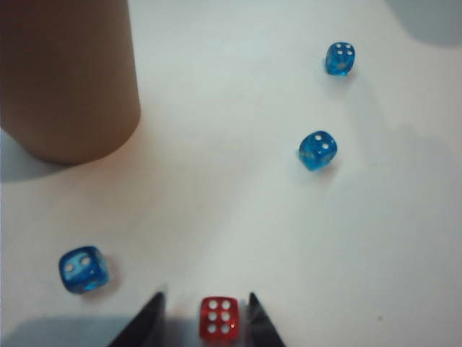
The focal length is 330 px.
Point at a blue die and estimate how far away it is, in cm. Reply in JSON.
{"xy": [82, 265], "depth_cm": 10.3}
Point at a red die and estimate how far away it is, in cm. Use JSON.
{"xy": [219, 324], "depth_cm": 9.8}
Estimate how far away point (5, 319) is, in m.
0.105
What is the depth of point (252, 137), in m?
0.148
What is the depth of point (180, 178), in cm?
13.5
